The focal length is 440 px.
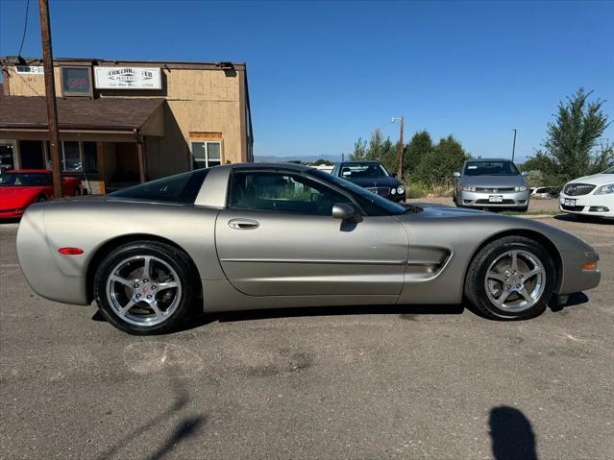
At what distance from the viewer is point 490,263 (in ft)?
11.5

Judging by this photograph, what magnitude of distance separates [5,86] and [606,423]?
25.1 meters

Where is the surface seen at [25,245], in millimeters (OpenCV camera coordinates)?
(-2109, 115, 3291)

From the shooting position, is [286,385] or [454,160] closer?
[286,385]

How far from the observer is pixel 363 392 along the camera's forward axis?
2.53 metres

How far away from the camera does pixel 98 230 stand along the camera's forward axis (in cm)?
326

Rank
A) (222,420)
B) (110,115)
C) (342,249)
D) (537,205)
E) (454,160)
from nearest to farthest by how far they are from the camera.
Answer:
(222,420), (342,249), (537,205), (110,115), (454,160)

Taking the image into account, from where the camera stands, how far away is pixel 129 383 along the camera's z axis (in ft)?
8.67

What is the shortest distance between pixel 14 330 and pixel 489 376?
354 centimetres

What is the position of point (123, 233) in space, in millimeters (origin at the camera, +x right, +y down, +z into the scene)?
(-1364, 28, 3263)

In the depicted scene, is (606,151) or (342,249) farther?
(606,151)

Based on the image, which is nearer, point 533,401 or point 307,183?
point 533,401

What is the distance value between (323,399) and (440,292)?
1471 mm

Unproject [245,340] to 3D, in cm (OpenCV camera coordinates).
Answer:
(-46, 82, 327)

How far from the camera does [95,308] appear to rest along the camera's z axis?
13.2 feet

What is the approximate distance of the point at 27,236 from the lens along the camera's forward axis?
130 inches

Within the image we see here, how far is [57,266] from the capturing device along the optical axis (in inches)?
129

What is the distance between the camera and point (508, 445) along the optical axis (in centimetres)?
206

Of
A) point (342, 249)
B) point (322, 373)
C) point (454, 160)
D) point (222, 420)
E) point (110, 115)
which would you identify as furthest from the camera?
point (454, 160)

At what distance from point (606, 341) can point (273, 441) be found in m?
2.65

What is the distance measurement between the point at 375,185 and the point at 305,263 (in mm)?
6786

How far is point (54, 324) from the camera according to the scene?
3.65 metres

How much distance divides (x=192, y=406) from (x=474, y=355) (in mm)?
1865
